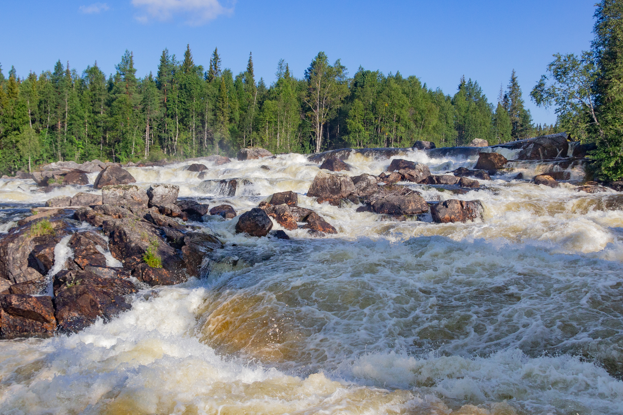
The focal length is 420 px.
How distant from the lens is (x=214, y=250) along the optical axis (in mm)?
12211

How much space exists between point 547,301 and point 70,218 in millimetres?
14092

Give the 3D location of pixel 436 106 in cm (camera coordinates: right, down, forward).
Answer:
(1949, -1583, 6504)

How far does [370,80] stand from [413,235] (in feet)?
170

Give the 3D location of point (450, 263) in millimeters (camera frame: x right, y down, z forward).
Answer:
(3554, 1410, 10686)

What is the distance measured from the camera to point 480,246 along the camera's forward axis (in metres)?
11.8

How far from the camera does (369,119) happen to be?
197 feet

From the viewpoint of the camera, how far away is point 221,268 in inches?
432

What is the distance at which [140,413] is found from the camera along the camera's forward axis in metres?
4.90

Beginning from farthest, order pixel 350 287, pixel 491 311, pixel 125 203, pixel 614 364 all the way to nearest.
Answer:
pixel 125 203 → pixel 350 287 → pixel 491 311 → pixel 614 364

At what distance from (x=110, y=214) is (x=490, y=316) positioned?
38.6 feet

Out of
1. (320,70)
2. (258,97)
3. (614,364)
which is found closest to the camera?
(614,364)

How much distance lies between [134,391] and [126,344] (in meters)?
2.16

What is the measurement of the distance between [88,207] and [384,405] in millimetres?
13402

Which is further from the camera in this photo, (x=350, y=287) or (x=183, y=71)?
(x=183, y=71)

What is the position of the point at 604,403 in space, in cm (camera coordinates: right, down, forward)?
(340, 228, 490)

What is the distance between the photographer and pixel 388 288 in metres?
9.24

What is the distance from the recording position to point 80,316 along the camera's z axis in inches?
330

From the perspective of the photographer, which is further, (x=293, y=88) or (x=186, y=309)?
(x=293, y=88)

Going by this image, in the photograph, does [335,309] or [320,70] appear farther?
[320,70]

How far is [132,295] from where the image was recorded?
9449 millimetres

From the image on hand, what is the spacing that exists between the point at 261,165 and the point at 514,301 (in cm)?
2727

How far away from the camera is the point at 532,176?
2511 cm
